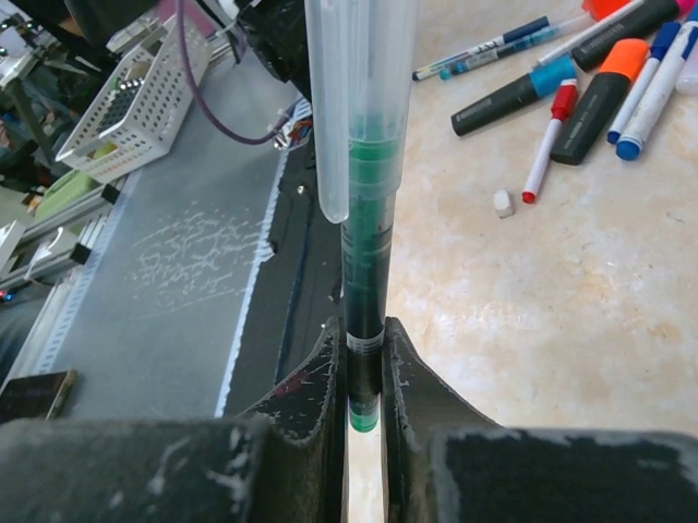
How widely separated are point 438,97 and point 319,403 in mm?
429

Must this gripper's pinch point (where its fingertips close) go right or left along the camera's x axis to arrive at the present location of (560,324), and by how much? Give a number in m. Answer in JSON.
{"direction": "right", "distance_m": 0.121}

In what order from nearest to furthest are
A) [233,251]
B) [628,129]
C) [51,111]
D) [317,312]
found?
[628,129] < [317,312] < [233,251] < [51,111]

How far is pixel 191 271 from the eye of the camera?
0.55 metres

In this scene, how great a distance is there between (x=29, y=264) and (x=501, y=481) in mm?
953

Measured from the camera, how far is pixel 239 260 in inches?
19.80

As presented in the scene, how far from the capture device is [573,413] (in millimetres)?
247

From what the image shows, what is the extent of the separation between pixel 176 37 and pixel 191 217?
1.314 ft

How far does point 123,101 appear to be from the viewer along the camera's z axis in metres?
0.86

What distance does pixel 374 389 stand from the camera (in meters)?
0.12

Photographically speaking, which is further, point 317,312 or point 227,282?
point 227,282

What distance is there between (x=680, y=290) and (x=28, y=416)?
659 mm

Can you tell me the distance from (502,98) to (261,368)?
0.991 feet

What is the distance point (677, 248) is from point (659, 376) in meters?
0.08

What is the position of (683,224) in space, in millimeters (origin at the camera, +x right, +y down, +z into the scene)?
(196, -22, 261)

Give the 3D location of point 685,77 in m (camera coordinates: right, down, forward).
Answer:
(0.223, -0.122, 0.295)

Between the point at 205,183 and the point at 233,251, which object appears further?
the point at 205,183

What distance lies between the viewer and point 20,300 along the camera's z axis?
828mm

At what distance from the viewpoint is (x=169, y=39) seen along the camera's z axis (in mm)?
812

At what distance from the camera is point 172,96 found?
2.633 feet

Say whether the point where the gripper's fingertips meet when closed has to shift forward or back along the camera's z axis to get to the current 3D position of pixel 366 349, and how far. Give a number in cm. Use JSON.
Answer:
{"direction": "back", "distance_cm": 3.4}

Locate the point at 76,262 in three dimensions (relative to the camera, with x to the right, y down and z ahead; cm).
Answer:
(-41.0, 0.1, 73.9)

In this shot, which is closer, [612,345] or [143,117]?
[612,345]

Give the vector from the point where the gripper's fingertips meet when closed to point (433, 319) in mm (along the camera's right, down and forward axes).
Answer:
(54, 20, 183)

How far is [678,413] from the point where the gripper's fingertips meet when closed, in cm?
17.9

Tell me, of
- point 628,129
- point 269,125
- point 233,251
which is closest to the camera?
point 628,129

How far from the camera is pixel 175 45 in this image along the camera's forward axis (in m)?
0.83
